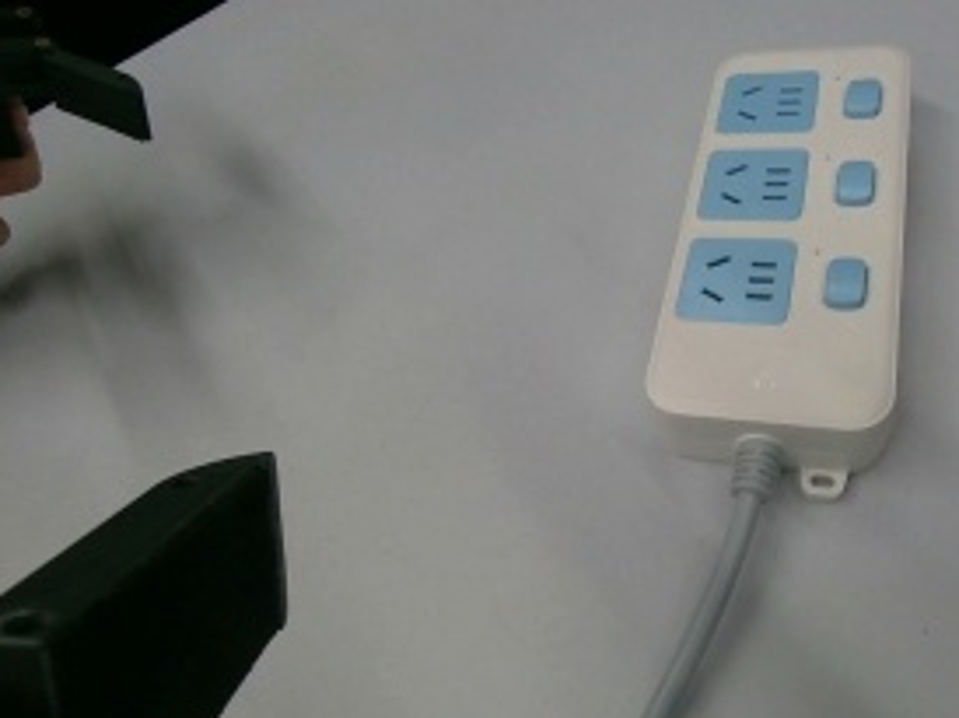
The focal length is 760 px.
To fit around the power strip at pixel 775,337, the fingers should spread 69 millimeters.
